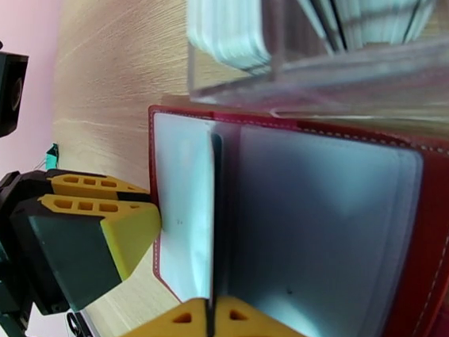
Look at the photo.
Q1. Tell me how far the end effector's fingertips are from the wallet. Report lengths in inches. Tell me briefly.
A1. Something like 1.7 in.

